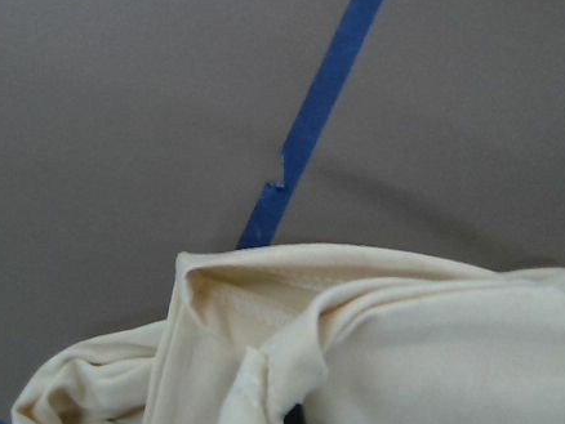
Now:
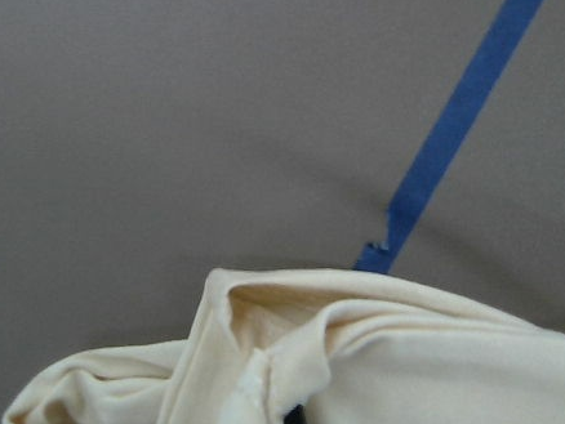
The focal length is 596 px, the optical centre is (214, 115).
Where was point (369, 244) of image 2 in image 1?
[267, 183]
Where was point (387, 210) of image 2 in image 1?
[281, 152]
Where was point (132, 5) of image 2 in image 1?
out of view
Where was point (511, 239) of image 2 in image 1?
[393, 167]
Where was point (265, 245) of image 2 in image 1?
[177, 194]
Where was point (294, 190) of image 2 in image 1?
[199, 142]
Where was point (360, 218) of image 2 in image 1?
[259, 162]
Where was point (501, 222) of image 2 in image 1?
[383, 153]
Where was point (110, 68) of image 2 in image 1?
[28, 49]
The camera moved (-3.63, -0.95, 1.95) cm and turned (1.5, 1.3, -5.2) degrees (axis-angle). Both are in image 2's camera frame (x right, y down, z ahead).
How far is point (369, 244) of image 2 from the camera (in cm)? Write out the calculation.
Match in image 1: (267, 183)
Lens distortion: small
Corrected for the turn = (267, 183) rotated by (-1.5, -1.3, 5.2) degrees = (246, 203)
Parallax in x = 246 - 369 = -123 px
Pixels from centre = 246 - 214 = 32 px
Depth = (focal length × move right - pixels from centre × move ahead) / parallax = (596 × (-3.63) - 32 × 1.95) / (-123) = (-2163.48 - 62.4) / (-123) = -2225.88 / (-123) = 18.1 cm
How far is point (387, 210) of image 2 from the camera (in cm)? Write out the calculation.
Match in image 1: (281, 152)
Lens distortion: small
Corrected for the turn = (281, 152) rotated by (-1.5, -1.3, 5.2) degrees = (263, 173)
Parallax in x = 263 - 387 = -124 px
Pixels from centre = 263 - 214 = 49 px
Depth = (focal length × move right - pixels from centre × move ahead) / parallax = (596 × (-3.63) - 49 × 1.95) / (-124) = (-2163.48 - 95.55) / (-124) = -2259.03 / (-124) = 18.2 cm
